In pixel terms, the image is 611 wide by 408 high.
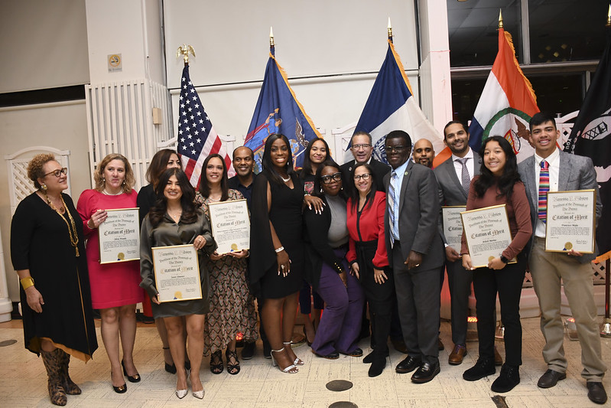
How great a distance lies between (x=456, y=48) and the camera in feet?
19.0

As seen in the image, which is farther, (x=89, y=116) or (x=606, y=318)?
(x=89, y=116)

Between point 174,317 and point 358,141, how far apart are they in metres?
1.88

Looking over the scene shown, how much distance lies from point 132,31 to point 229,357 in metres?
3.98

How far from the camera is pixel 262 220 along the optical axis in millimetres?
3277

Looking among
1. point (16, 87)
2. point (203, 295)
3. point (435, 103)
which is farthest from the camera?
point (16, 87)

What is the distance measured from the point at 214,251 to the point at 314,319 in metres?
1.31

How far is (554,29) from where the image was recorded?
5688 millimetres

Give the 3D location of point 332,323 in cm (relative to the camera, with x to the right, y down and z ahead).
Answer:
(21, 94, 361)

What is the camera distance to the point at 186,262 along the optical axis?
3.04m

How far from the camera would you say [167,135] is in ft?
19.0

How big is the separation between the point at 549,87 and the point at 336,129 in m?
2.94

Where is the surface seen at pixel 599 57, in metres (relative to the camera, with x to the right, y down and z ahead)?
(3.58, -1.78, 5.60)

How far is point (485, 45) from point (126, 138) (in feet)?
15.0

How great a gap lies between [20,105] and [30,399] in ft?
14.2

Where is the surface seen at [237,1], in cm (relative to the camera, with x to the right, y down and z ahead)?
(-85, -254, 576)

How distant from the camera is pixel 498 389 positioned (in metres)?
2.94

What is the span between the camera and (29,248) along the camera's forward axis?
3055 mm

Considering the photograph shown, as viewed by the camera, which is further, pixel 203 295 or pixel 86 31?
pixel 86 31

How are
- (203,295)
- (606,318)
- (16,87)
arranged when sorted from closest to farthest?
(203,295) < (606,318) < (16,87)

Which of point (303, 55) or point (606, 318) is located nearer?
point (606, 318)

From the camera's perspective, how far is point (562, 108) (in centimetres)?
578

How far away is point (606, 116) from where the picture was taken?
3682 mm
